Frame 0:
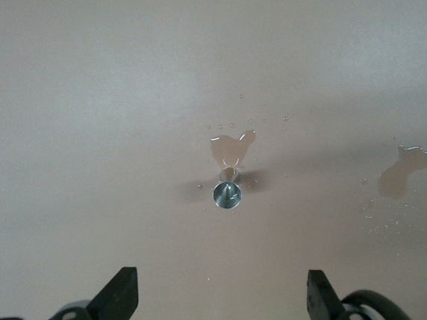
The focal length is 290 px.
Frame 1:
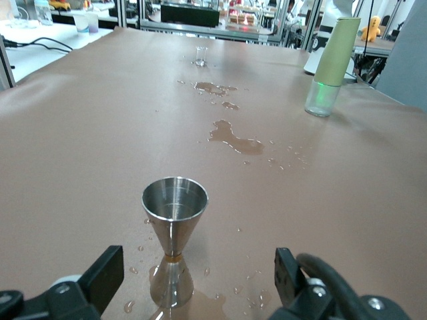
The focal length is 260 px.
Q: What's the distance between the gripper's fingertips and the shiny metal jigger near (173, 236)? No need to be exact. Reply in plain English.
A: Distance from the fingertips to the shiny metal jigger near (173, 236): 3 cm.
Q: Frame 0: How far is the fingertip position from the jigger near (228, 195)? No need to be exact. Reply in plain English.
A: The gap between the jaw tips and the jigger near (228, 195) is about 32 cm.
